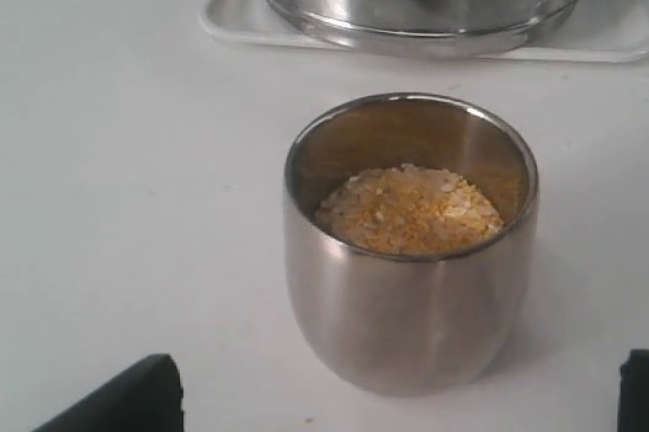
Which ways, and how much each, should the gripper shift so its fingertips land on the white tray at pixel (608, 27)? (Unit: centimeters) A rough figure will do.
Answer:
Right 13 cm / up 6 cm / forward 28 cm
